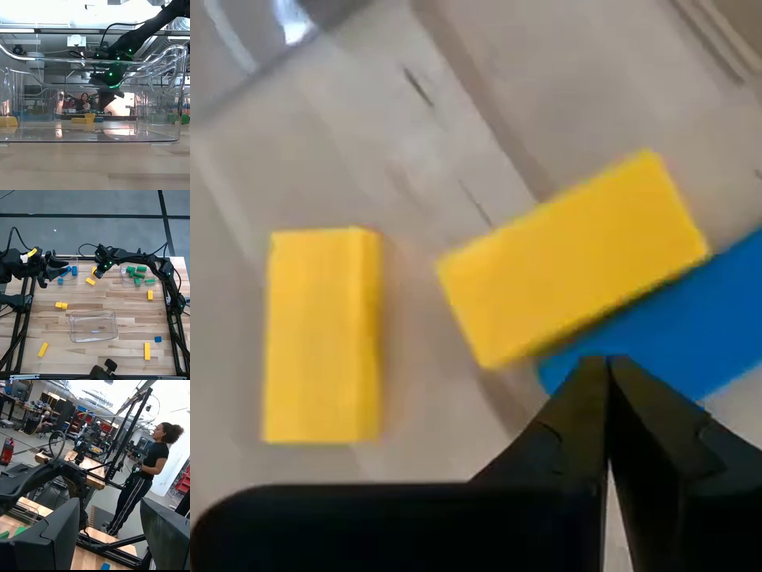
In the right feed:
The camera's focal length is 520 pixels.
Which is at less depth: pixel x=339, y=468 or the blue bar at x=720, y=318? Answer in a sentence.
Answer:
The blue bar at x=720, y=318 sits closer.
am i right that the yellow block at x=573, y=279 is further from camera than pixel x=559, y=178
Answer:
no
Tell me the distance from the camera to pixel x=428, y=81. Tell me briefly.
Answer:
Roughly 16.8 cm.
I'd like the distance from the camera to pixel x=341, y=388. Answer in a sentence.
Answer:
Pixel x=341, y=388 sits about 15.1 cm away.
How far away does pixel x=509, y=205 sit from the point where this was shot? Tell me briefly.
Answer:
Estimated at 15.7 cm.
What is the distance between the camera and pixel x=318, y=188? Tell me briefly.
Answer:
17.6 cm from the camera.
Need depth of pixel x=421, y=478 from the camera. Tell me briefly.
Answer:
15.8 cm, roughly.
